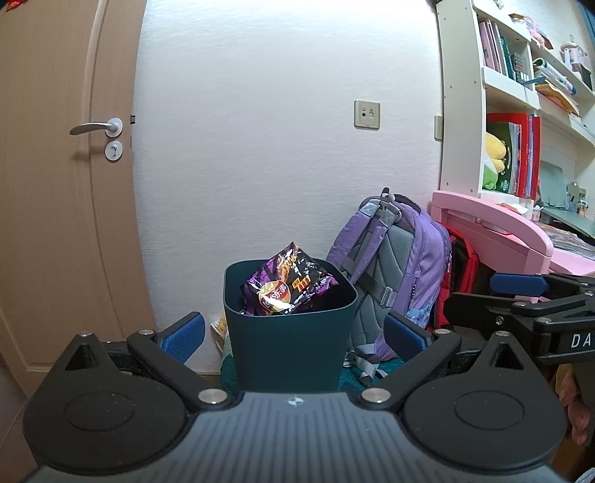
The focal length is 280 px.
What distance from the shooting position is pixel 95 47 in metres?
0.59

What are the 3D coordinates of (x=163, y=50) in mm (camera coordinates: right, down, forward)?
(-460, -691, 721)

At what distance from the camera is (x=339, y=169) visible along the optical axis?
0.86m

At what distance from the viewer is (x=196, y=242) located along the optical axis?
3.131ft

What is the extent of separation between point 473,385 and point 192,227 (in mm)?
975

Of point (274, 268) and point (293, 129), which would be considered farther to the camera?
point (293, 129)

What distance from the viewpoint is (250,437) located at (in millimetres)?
46

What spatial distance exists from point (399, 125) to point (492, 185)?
358mm

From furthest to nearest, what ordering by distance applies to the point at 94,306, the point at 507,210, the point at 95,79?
1. the point at 94,306
2. the point at 95,79
3. the point at 507,210

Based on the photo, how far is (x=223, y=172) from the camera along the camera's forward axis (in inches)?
34.36

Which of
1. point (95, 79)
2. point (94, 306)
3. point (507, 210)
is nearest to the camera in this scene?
point (507, 210)

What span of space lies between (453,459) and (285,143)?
884 mm

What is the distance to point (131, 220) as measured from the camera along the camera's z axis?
85.6 centimetres

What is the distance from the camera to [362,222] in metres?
0.76

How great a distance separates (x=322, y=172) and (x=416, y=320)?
524 millimetres

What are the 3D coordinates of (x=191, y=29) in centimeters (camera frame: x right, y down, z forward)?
(-35.8, -75.4, 70.2)

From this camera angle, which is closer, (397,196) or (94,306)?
(397,196)

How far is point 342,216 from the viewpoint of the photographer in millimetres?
912

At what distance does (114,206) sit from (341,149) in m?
0.79

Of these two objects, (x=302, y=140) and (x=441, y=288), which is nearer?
(x=441, y=288)

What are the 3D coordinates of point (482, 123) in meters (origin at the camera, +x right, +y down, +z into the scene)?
(0.536, -0.353, 0.612)

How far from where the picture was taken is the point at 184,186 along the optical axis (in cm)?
88.8

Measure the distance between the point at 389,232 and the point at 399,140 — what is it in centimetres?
38.1
